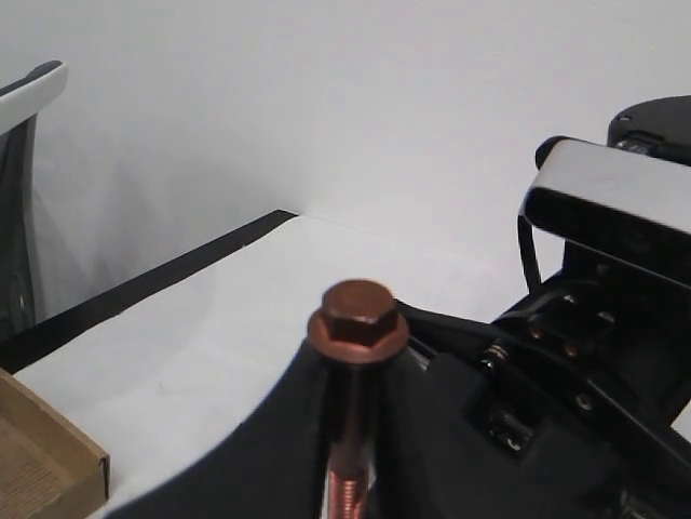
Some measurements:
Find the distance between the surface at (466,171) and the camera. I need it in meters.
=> 0.755
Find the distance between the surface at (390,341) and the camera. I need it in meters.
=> 0.101
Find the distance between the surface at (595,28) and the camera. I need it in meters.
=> 0.610
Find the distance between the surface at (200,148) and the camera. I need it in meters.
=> 0.955
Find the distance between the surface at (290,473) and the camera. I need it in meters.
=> 0.068
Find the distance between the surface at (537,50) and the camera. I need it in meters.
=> 0.648
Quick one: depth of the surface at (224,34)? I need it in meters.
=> 0.833
